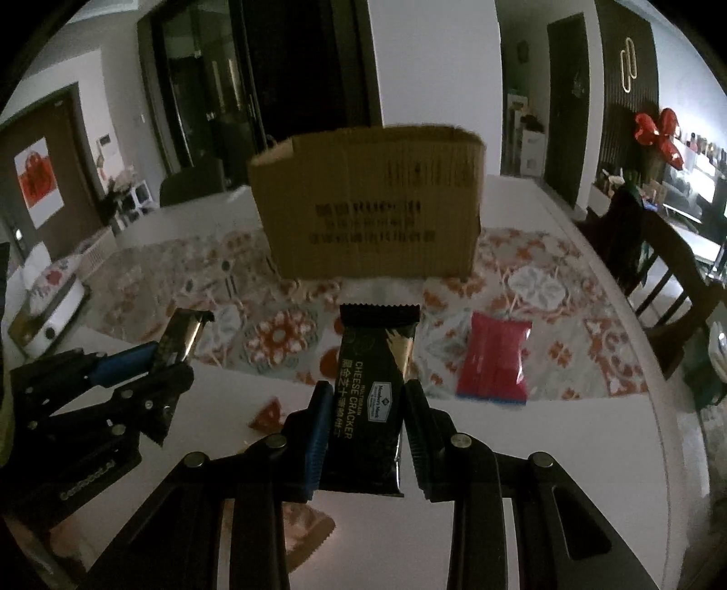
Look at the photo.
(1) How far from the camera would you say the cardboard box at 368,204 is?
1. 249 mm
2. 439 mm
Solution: 1. 249 mm
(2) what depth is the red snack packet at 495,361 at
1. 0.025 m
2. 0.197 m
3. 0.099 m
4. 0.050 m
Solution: 2. 0.197 m
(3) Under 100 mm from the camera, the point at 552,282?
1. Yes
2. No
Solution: 2. No
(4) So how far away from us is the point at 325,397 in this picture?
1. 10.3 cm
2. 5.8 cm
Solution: 1. 10.3 cm
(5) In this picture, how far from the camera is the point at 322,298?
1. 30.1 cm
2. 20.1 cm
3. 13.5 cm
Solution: 1. 30.1 cm
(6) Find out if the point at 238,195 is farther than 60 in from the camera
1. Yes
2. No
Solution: 2. No
